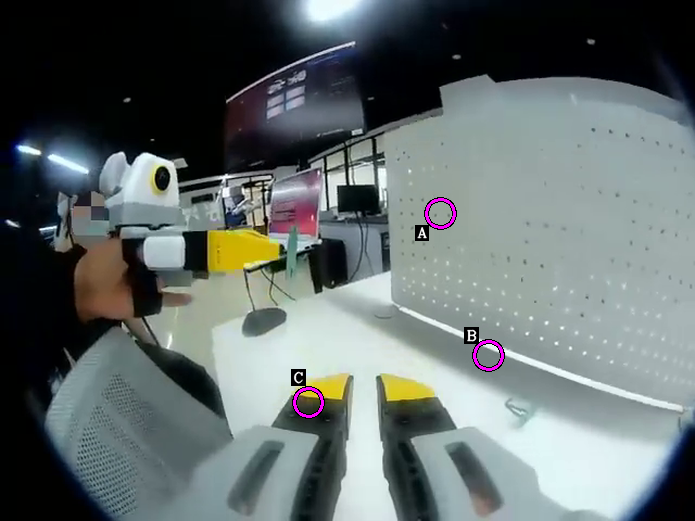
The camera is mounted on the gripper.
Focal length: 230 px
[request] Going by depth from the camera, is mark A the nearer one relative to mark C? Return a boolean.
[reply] False
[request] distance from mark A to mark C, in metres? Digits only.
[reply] 0.342
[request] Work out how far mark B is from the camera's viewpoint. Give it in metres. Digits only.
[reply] 0.301
